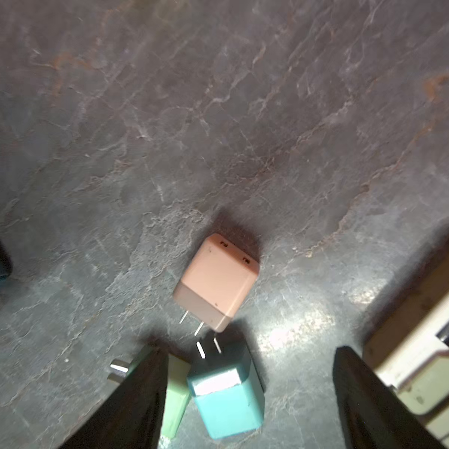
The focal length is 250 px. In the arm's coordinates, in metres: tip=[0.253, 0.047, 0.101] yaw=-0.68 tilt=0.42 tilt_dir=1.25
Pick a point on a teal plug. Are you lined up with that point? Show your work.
Teal plug: pixel (222, 379)
Spot straight below the gripper: (267, 287)
Gap right in the picture ~ -0.027 m
Gap up in the picture ~ -0.050 m
Picture right, in the arm's axes = (cos(yaw), sin(yaw)) = (cos(-0.68), sin(-0.68)) = (0.778, -0.629)
Picture up, in the arm's axes = (-sin(yaw), cos(yaw)) = (0.629, 0.778)
Move = gap right * picture right + gap up * picture up = -0.027 * (0.778, -0.629) + (-0.050) * (0.629, 0.778) = (-0.052, -0.022) m
New position = tip + move = (0.253, 0.047) + (-0.052, -0.022) = (0.201, 0.025) m
Distance to move = sqrt((-0.052)**2 + (-0.022)**2) = 0.056 m
Lined up (within 0.02 m)? 0.056 >= 0.02, so no
